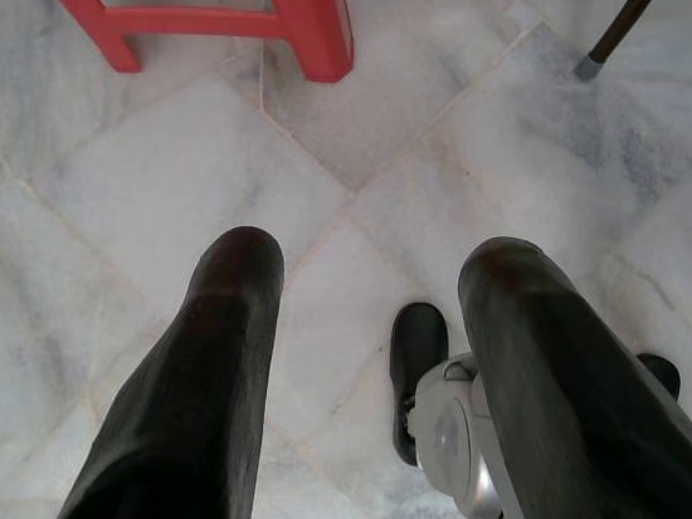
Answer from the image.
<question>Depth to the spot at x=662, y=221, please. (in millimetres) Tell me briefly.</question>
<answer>647 mm from the camera.</answer>
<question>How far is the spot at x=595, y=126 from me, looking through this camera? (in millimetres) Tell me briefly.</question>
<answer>That's 656 mm.</answer>
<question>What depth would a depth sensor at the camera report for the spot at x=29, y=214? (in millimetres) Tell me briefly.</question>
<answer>The depth is 690 mm.</answer>
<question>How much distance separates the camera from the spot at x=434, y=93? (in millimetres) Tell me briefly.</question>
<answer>It's 667 mm away.</answer>
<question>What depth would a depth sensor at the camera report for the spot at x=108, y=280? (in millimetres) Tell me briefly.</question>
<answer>678 mm or so.</answer>
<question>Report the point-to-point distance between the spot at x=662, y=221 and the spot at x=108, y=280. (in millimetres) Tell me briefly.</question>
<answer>728 mm</answer>
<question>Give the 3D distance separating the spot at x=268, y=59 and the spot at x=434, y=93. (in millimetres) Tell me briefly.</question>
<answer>That's roughly 229 mm.</answer>
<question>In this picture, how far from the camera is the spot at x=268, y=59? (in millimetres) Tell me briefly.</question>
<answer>It's about 677 mm away.</answer>
